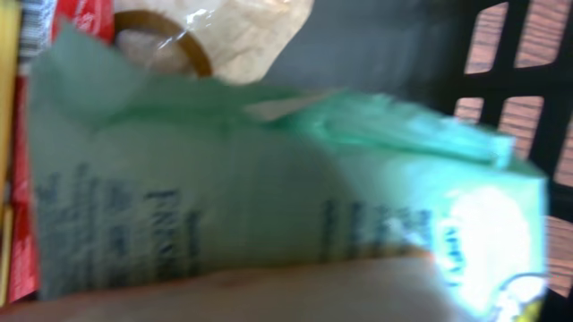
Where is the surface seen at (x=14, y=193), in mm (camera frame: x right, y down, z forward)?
(-90, 10, 95)

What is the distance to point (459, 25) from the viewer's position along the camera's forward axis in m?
0.133

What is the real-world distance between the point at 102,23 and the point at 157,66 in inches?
0.81

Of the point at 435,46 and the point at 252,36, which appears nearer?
the point at 252,36

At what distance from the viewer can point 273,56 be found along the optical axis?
12.1cm

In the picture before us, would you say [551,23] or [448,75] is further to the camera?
[551,23]

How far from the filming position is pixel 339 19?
13.2cm

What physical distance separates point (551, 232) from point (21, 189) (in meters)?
0.291

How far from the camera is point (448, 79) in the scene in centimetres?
13.7

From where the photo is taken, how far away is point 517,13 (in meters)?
0.107

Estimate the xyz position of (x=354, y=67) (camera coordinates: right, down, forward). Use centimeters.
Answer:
(3.2, -4.5, 13.8)

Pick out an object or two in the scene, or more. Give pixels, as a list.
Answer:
- green pack (268, 187)

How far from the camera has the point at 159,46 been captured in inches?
4.01

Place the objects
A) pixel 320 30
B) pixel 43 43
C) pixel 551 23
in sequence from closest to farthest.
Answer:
pixel 43 43, pixel 320 30, pixel 551 23

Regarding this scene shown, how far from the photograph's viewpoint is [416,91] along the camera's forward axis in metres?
0.142

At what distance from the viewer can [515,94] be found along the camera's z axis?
105mm

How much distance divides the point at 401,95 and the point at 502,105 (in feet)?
0.142
